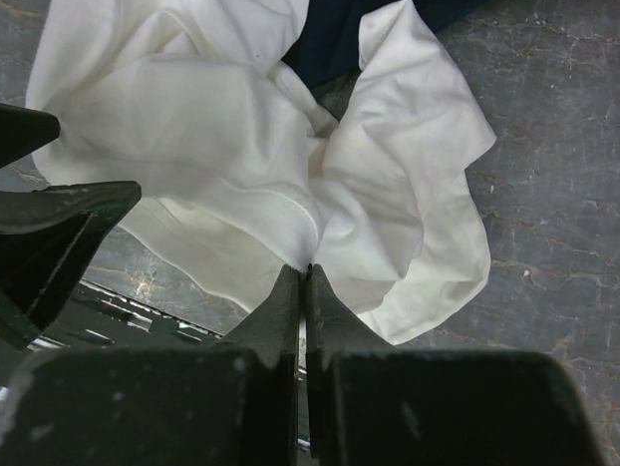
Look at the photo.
[request] How far off is the surface at 447,211 from whoever took this picture?
[reply] It's 31.7 cm away.
[request] I'd like the distance from the camera to the surface at 484,281.
[reply] It's roughly 29.9 cm from the lens.
[request] how far is it the surface at 600,64 to the surface at 484,281
[reply] Roughly 19.7 cm in a straight line.
[request] Tell me if the surface at 600,64 is beyond 60 cm from the camera.
[reply] No.
[request] What's the distance from my viewpoint to the surface at 291,270?
[reply] Roughly 13.5 cm.
[request] How far away from the viewer does the surface at 422,278 sit?
[reply] It's 32.2 cm away.
